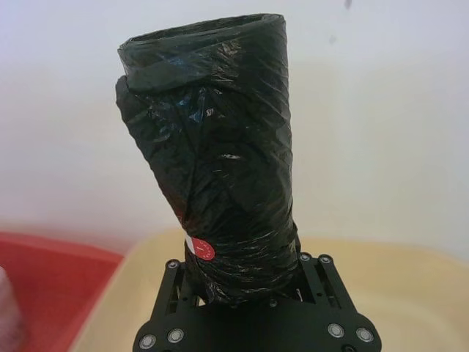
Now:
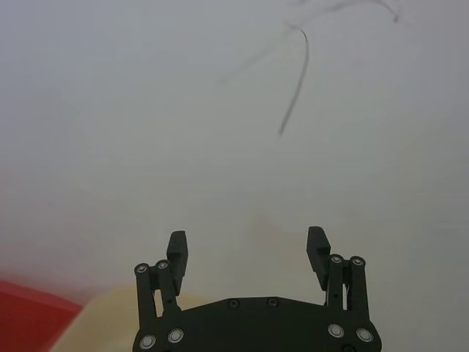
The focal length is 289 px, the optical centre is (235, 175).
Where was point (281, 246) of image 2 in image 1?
[350, 166]
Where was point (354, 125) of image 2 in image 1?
out of view
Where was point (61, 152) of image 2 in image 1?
[59, 82]
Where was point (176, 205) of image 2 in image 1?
hidden
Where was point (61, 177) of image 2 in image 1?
[68, 116]
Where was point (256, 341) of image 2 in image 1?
on the gripper
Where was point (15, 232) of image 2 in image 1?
[35, 188]
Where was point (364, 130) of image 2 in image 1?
out of view
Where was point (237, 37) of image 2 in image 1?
out of view
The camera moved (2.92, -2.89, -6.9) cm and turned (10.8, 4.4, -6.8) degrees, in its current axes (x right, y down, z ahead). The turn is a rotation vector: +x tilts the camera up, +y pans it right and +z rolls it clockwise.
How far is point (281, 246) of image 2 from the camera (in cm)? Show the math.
Same point in image 1: (350, 166)
Lens distortion: small
With the camera's turn undone = (350, 166) rotated by (-10.8, -4.4, 6.8) degrees = (324, 233)
Shift in x = 324 - 281 = 43 px
Pixels from centre = 324 - 235 = 89 px
Depth = (focal length × move right - pixels from centre × move ahead) / shift = (289 × 2.92 - 89 × (-6.9)) / 43 = (843.88 - (-614.1)) / 43 = 1457.98 / 43 = 33.9 cm
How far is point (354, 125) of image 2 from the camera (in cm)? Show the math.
Same point in image 1: out of view, so can't triangulate
Depth ≈ 27.8 cm
